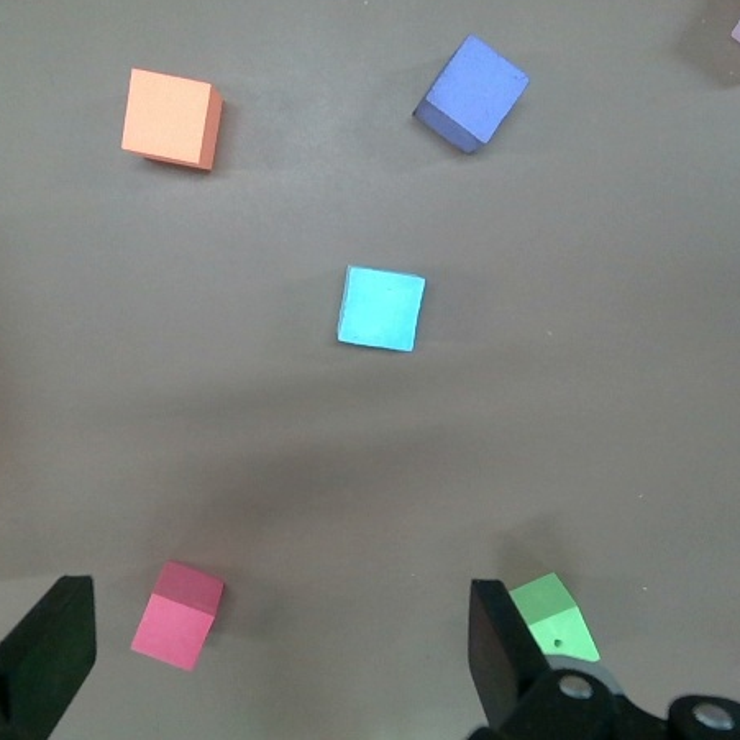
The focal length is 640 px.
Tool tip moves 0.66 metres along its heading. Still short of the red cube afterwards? no
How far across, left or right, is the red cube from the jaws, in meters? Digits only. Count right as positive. -0.118
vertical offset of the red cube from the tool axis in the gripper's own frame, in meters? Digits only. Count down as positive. 0.203
